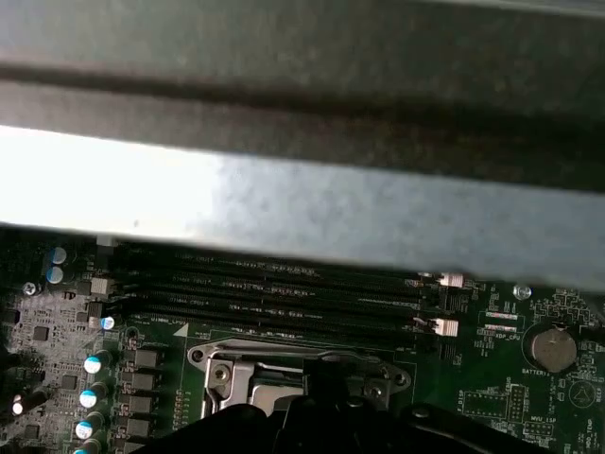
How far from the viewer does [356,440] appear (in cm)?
9.0

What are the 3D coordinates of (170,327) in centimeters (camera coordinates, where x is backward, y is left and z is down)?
(-17.3, 6.1, 4.5)

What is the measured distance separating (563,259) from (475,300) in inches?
4.20

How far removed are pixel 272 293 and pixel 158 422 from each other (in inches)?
3.15

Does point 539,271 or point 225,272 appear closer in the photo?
point 539,271

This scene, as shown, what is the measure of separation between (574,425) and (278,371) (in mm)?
139

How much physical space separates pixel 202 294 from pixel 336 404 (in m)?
0.087

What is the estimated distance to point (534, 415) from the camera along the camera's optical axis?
0.171 meters

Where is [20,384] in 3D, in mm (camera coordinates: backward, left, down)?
(-173, 132, 71)

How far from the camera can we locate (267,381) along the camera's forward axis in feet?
0.546

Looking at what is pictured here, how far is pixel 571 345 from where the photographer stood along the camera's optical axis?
6.55 inches

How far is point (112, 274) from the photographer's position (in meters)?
0.161

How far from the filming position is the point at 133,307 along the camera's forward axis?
17.2 centimetres

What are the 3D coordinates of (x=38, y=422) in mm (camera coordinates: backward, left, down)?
(-172, 123, 89)

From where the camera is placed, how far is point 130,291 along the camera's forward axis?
0.559 ft

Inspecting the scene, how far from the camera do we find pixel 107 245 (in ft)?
0.523

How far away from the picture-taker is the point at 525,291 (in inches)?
6.76

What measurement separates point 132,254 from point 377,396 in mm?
127

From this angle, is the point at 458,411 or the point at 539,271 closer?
the point at 539,271

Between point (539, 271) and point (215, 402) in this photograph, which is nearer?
point (539, 271)
